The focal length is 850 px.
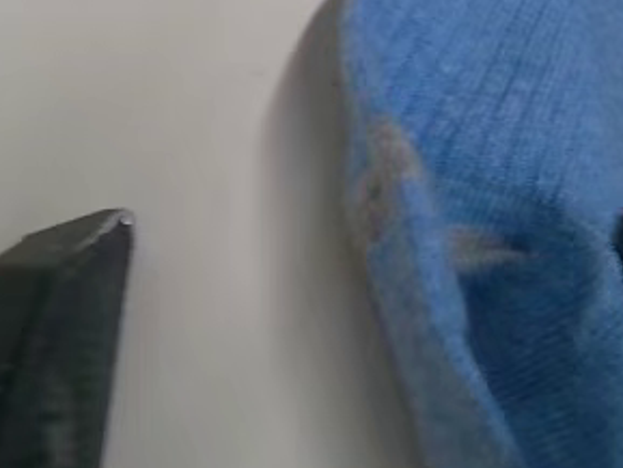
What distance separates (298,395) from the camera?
0.103m

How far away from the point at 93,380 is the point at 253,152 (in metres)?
0.038

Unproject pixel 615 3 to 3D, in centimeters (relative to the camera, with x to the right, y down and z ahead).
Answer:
(5.3, -4.0, 14.7)

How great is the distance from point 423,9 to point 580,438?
6.0 cm

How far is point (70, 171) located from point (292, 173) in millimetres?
28

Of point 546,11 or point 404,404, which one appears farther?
point 546,11

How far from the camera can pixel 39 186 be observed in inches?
3.88

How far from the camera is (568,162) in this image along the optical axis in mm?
119

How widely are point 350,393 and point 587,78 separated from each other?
2.46 inches

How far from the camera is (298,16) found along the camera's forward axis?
0.119 metres

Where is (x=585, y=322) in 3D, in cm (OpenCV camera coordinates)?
(3.4, 1.1, 10.8)

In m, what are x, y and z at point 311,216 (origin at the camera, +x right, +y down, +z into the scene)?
(0.000, -0.002, 0.110)

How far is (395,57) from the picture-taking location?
0.377ft

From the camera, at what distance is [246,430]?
9.9 cm

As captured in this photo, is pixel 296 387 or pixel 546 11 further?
pixel 546 11

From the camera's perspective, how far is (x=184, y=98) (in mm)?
109

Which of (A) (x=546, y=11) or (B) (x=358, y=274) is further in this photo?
(A) (x=546, y=11)

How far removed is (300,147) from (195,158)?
0.014 metres

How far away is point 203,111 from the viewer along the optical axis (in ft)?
0.360

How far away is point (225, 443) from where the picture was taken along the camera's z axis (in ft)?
0.321
